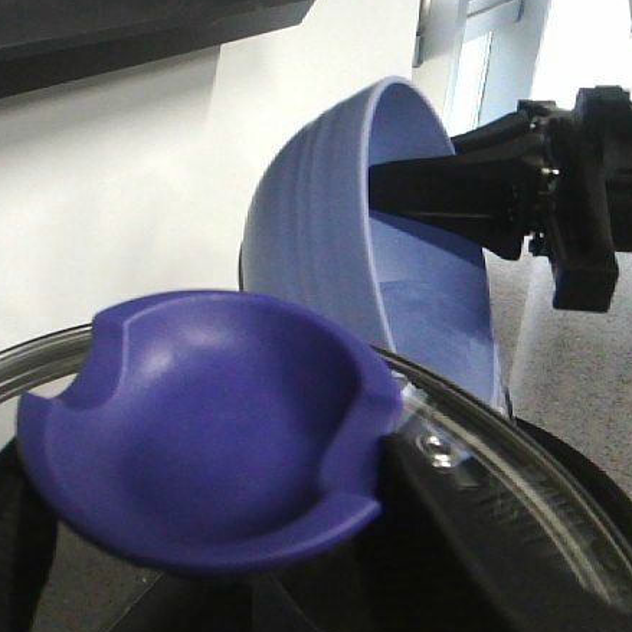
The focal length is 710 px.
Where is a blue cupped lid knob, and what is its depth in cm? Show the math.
Position in the image: (208, 445)
Edges: (53, 398), (376, 466)
Apparent size = sqrt((376 - 53)^2 + (466 - 398)^2) = 330 px
Real size ≈ 5.2 cm
Distance from the camera = focal length * real size / apparent size = 710 * 5.2 / 330 = 11.2 cm
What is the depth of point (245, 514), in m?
0.11
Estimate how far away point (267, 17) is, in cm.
44.3
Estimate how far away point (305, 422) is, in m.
0.12
